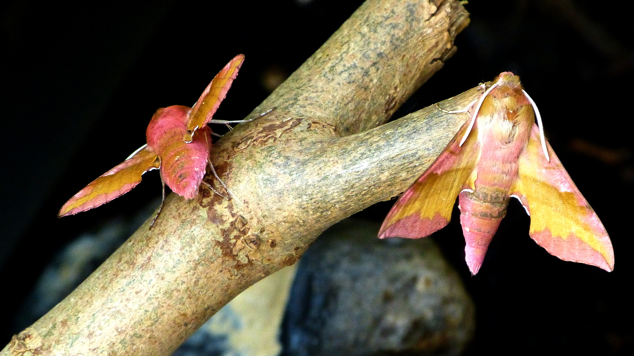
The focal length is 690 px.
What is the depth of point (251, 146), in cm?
8.6
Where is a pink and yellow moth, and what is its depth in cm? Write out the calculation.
Pixel: (499, 178)
Edge pixels: (434, 163), (609, 239)
Apparent span = sqrt((609 - 434)^2 + (239 - 163)^2) = 191 px
Actual span ≈ 2.2 cm
Depth = focal length * actual span / apparent span = 690 * 2.2 / 191 = 7.9 cm
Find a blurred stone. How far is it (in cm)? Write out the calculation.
Pixel: (374, 297)
Edge pixels: (291, 291), (473, 307)
Apparent span = sqrt((473 - 291)^2 + (307 - 291)^2) = 183 px
Actual span ≈ 3.5 cm
Depth = focal length * actual span / apparent span = 690 * 3.5 / 183 = 13.2 cm
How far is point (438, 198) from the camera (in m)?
0.079
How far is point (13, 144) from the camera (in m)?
0.132
